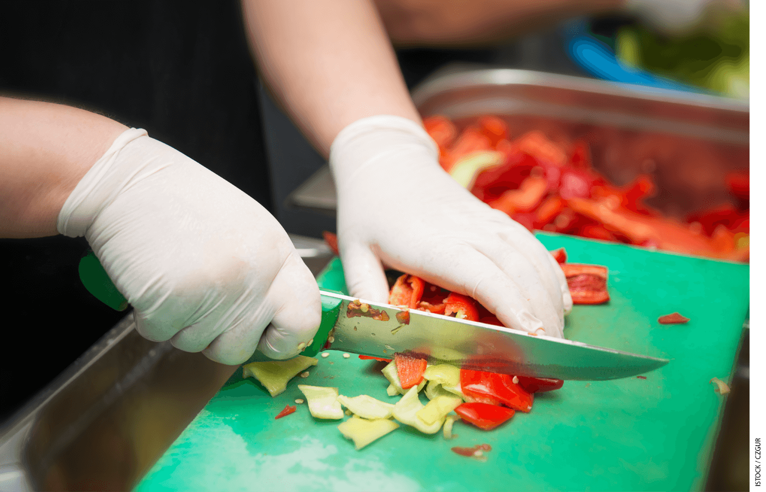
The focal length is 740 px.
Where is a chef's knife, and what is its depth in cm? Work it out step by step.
Position in the image: (434, 340)
Edge pixels: (84, 285), (663, 363)
Size in the image = √((663 − 84)² + (363 − 285)²) = 584 px
Real size ≈ 30.3 cm
Depth = focal length × real size ÷ size in the image = 740 × 30.3 ÷ 584 = 38.4 cm
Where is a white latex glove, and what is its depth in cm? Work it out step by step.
Position in the image: (193, 255)
Edge pixels: (90, 170), (301, 346)
Size in the image = √((301 − 90)² + (346 − 170)²) = 275 px
Real size ≈ 13.8 cm
Depth = focal length × real size ÷ size in the image = 740 × 13.8 ÷ 275 = 37.1 cm
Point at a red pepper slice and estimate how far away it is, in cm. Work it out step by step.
Position in the image: (647, 229)
Edge pixels: (569, 203), (727, 255)
Size in the image = √((727 − 569)² + (255 − 203)²) = 166 px
Real size ≈ 12.7 cm
Depth = focal length × real size ÷ size in the image = 740 × 12.7 ÷ 166 = 56.6 cm
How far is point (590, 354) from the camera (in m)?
0.373
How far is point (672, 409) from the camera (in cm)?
38.5
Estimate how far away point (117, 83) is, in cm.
48.6
